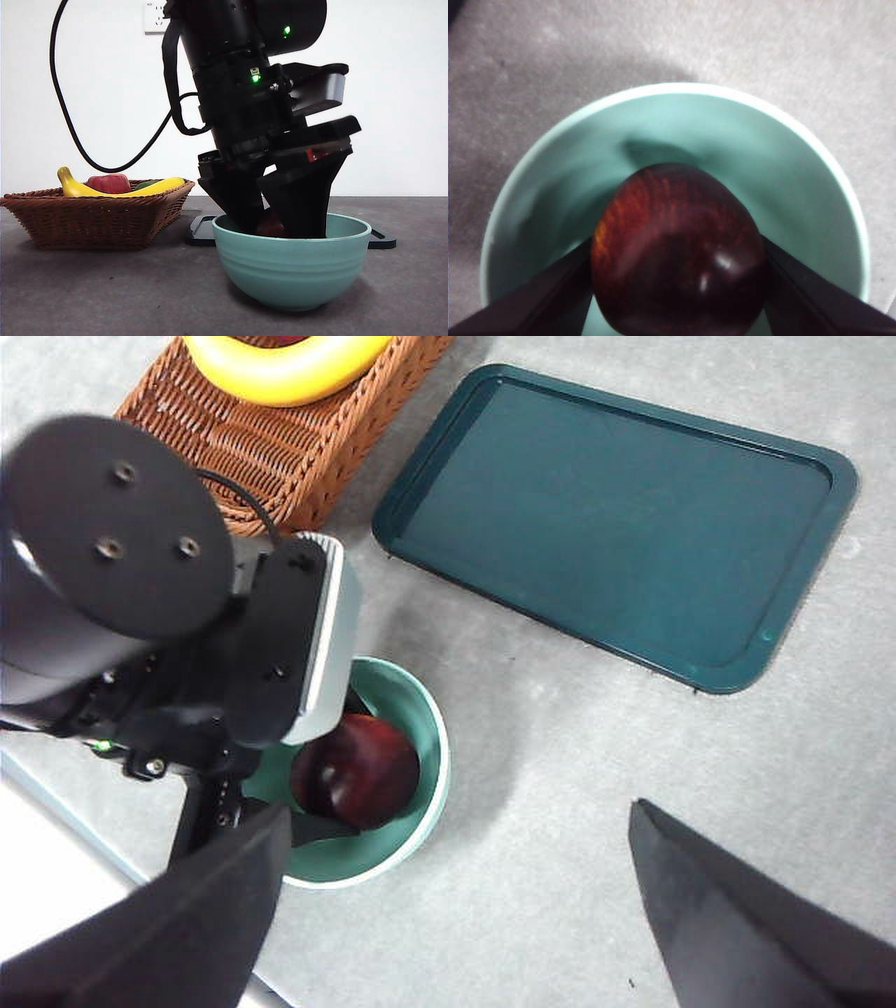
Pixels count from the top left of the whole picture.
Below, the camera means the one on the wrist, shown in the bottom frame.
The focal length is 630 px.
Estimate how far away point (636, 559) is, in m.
0.375
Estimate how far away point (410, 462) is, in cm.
44.7
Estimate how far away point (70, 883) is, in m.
0.402
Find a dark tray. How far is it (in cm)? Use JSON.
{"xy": [617, 520], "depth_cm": 38.8}
